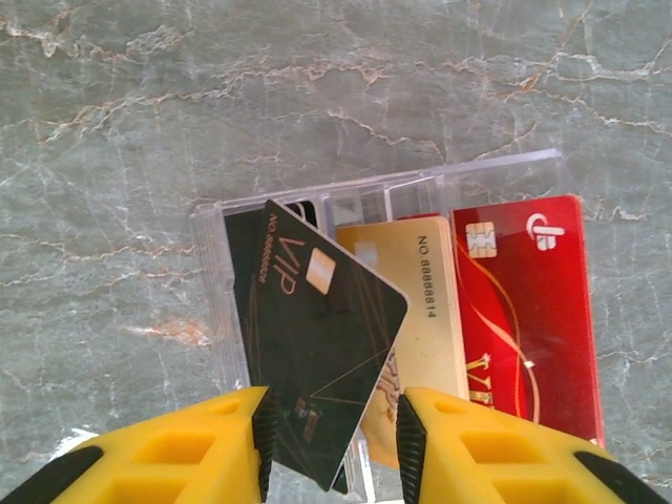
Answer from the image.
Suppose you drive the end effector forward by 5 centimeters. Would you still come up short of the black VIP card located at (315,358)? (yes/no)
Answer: no
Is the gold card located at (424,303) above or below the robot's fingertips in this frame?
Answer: In the frame, the gold card located at (424,303) is above the robot's fingertips.
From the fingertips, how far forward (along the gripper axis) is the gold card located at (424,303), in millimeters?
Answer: 36 millimeters.
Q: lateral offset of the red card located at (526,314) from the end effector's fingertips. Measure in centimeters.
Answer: Should be 5.7 centimeters to the right.
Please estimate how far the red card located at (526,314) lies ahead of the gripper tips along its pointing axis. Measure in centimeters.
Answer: 3.5 centimeters in the pointing direction.
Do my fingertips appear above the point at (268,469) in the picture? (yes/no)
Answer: Yes.
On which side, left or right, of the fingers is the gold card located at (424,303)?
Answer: The gold card located at (424,303)? right.
